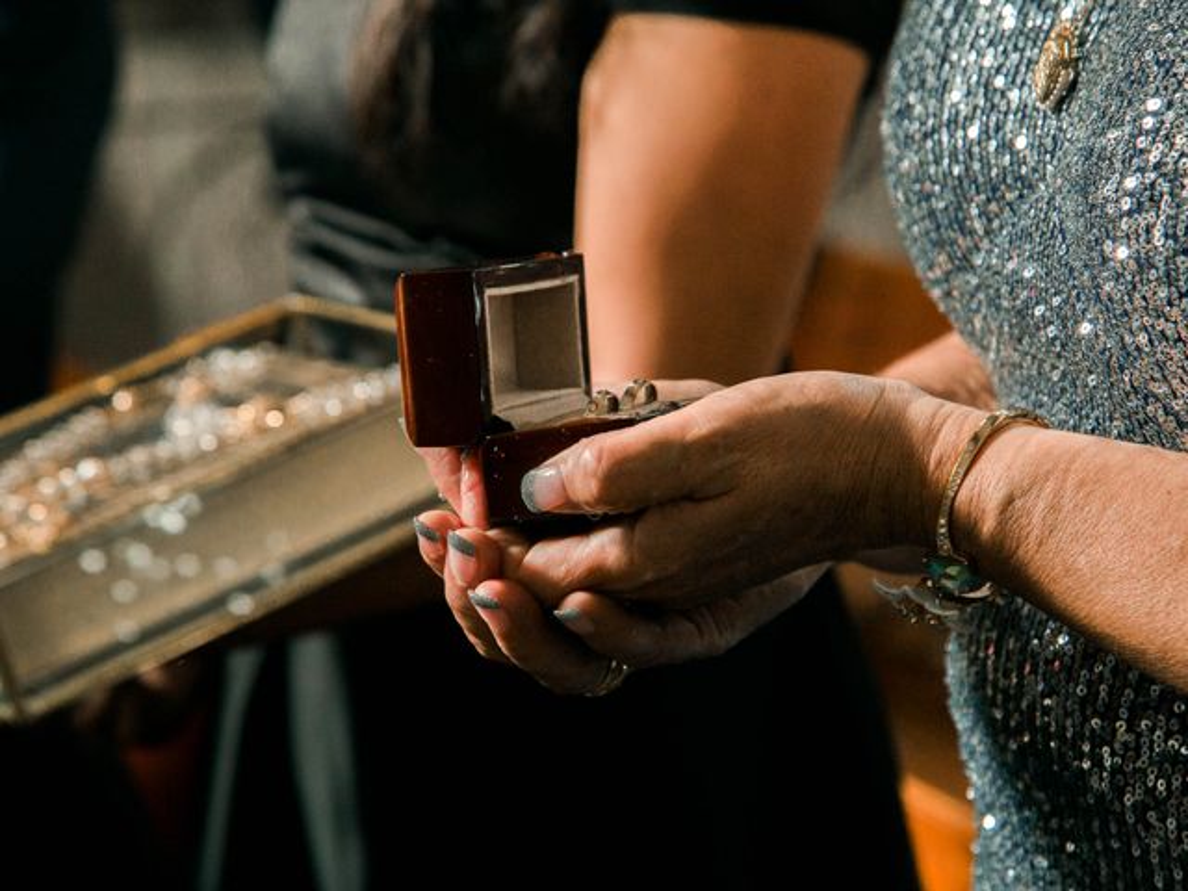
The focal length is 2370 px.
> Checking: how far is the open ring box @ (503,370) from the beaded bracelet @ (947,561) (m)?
Looks like 0.15 m.
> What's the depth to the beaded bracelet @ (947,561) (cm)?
75 cm or so.
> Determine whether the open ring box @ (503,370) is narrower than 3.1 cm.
no
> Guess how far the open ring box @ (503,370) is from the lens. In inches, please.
Looks like 28 in.
